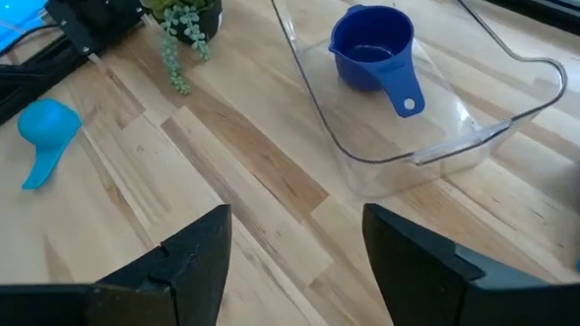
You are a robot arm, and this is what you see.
[INFO] Tool tip up/down in camera frame to the blue measuring cup at (373,32): up
[INFO] the blue measuring cup at (373,32) left/right from fingers: 114 millimetres right
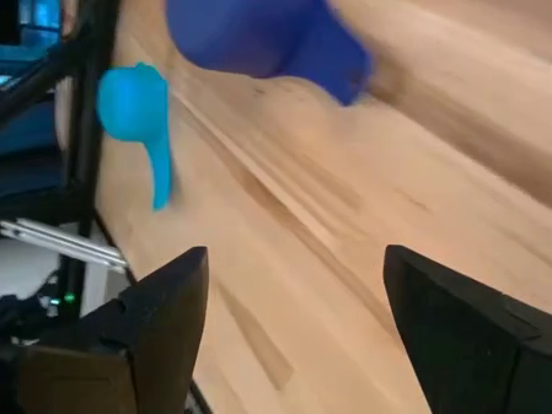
[INFO] Tool tip up/down in camera frame to the light blue cup at (134,86): up
[INFO] the light blue cup at (134,86) left/right from fingers: 120 millimetres left
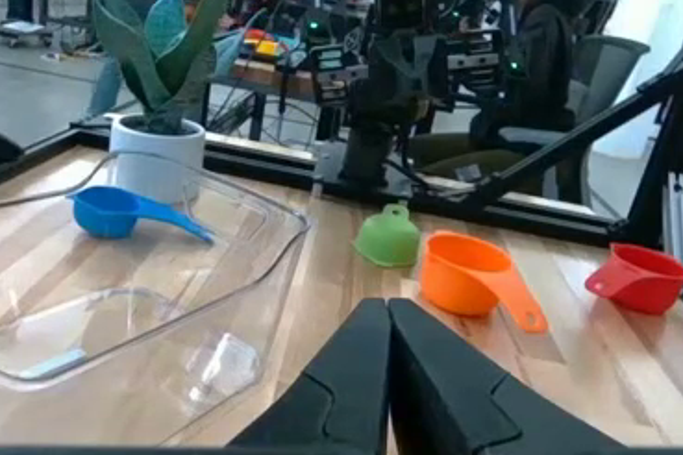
[INFO] the orange cup at (471,280) left/right from fingers: 103 millimetres right
